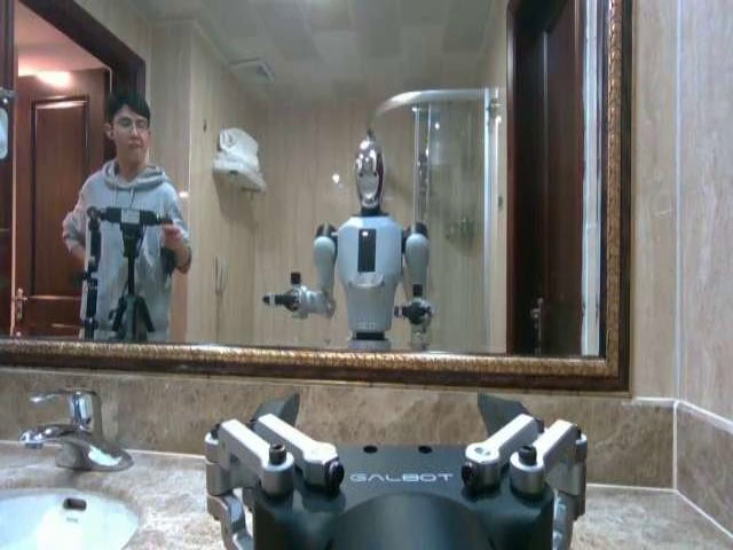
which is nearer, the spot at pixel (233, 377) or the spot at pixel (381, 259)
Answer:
the spot at pixel (233, 377)
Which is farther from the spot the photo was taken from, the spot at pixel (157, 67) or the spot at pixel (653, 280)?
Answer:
the spot at pixel (157, 67)
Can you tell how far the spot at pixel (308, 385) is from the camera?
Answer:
about 74.0 centimeters
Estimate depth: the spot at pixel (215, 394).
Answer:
about 76.0 centimeters
